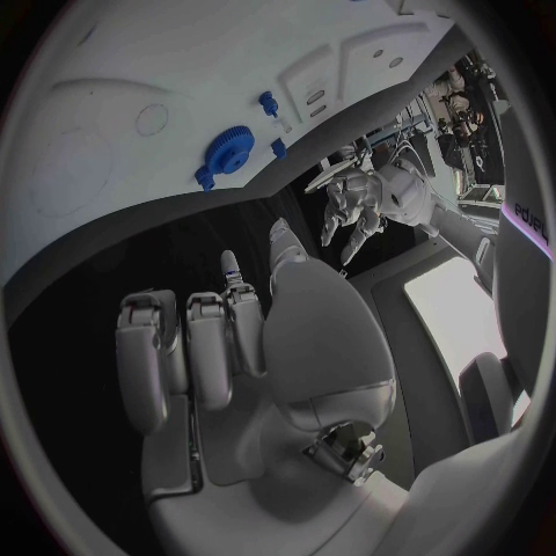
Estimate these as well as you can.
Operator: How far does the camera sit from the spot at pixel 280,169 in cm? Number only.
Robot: 39.1
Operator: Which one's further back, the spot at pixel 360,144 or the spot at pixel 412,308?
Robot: spot at pixel 412,308
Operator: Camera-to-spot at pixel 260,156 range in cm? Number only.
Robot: 23.1
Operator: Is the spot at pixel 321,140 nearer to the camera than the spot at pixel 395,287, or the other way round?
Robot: spot at pixel 321,140
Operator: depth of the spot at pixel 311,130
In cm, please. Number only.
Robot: 23.9
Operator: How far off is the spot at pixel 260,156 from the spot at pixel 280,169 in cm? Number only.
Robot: 18.3
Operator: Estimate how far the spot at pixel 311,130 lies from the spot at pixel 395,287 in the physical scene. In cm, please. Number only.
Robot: 271.2
